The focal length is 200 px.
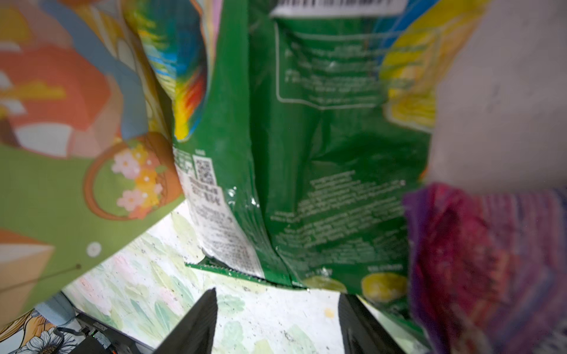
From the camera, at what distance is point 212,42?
0.062 metres

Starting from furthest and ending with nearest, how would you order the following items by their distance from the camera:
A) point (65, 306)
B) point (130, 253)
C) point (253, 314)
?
point (65, 306) → point (130, 253) → point (253, 314)

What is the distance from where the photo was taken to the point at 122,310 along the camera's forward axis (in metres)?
0.310

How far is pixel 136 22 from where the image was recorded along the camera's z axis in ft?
0.255

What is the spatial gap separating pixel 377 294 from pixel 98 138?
4.73 inches

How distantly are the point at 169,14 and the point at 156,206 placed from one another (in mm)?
81

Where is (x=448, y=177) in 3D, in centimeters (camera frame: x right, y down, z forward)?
(6.9, -0.4, 8.0)

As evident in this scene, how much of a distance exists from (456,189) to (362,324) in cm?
6.1

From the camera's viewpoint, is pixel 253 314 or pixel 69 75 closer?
pixel 69 75

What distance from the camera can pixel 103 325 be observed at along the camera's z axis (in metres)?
0.392

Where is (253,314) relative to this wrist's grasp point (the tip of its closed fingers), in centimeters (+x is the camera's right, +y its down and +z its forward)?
(-2.0, 5.2, 7.7)

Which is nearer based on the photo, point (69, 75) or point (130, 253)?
point (69, 75)

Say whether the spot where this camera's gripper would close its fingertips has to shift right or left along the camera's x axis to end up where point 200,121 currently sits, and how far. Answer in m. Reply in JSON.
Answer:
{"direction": "left", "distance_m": 0.026}

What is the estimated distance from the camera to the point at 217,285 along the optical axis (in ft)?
0.582

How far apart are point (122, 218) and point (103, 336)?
0.455 metres

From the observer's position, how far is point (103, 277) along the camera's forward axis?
0.290 m

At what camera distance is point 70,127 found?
0.067 m

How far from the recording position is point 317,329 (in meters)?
0.146

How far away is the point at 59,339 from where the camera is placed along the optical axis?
42.2 cm

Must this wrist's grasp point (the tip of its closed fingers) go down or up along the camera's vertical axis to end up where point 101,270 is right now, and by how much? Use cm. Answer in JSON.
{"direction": "down", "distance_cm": 5.8}

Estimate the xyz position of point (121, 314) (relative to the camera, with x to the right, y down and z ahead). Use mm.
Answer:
(-255, 194, 322)

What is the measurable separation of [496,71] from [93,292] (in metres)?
0.517

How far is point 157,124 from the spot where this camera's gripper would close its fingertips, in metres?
0.099

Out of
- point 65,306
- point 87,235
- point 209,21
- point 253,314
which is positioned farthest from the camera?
point 65,306

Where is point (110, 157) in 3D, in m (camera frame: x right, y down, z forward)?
(-0.068, -0.011, 0.080)

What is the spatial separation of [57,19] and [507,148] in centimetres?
15.4

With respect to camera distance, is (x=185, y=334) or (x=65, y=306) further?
(x=65, y=306)
